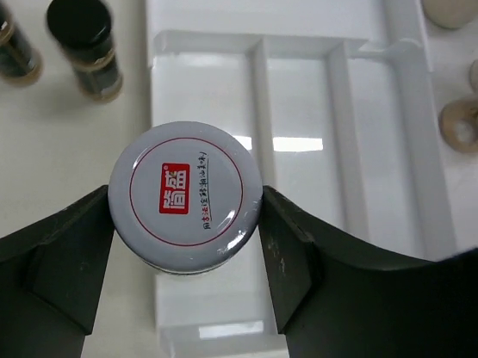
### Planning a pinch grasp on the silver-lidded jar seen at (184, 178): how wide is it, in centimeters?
Roughly 6.1 cm.

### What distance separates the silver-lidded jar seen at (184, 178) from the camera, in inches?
Close to 5.4 in.

